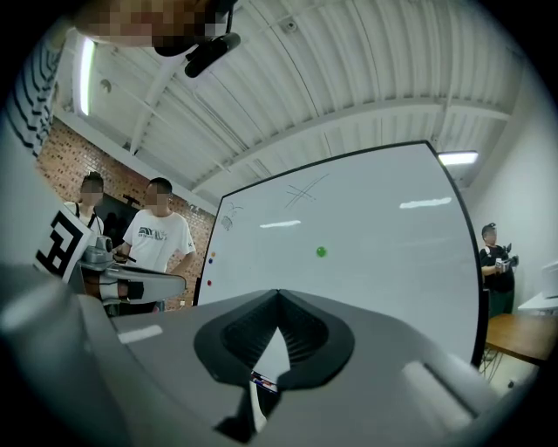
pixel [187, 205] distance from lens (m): 3.00
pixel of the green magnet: [321, 251]
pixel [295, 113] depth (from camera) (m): 1.55
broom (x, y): can't see any broom
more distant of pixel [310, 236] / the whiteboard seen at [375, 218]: pixel [310, 236]
